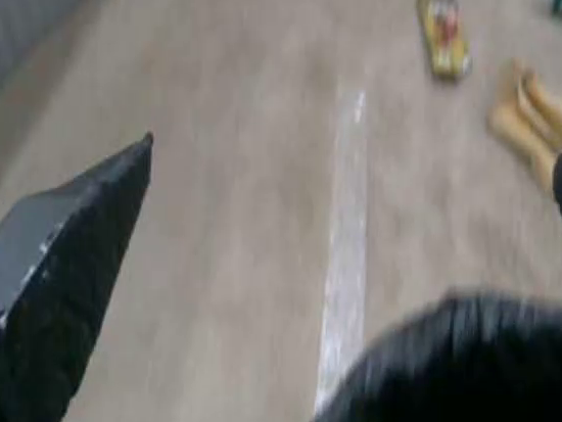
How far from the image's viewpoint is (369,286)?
0.596m

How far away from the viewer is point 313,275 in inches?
23.87

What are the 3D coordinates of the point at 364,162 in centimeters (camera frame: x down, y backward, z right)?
(-5.3, -70.1, 12.0)

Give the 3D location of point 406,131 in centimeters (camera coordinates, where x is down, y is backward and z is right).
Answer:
(-9.1, -73.2, 19.0)

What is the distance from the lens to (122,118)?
75.0 centimetres

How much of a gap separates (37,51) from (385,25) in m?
0.603

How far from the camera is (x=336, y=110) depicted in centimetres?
75.9

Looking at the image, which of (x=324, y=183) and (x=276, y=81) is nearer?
(x=324, y=183)

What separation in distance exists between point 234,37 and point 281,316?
17.14 inches

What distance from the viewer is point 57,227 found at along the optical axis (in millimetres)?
103

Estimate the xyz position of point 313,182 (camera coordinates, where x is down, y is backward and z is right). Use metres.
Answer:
(-0.031, -0.684, 0.046)

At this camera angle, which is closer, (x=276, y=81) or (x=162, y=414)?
(x=162, y=414)

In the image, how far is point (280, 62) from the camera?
0.825m

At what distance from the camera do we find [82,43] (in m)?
0.851

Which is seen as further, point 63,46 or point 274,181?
point 63,46

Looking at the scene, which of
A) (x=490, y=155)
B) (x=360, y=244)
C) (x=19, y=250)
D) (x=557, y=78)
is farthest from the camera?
(x=557, y=78)

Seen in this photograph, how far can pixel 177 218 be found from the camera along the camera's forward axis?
25.62 inches

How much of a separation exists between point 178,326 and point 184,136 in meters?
0.240

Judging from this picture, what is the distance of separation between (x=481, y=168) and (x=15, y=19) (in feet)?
2.407

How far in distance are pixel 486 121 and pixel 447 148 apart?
0.087 metres

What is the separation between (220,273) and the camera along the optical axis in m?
0.608

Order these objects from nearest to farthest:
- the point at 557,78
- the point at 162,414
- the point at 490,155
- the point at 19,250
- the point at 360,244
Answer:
1. the point at 19,250
2. the point at 162,414
3. the point at 360,244
4. the point at 490,155
5. the point at 557,78

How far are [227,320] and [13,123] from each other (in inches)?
16.44
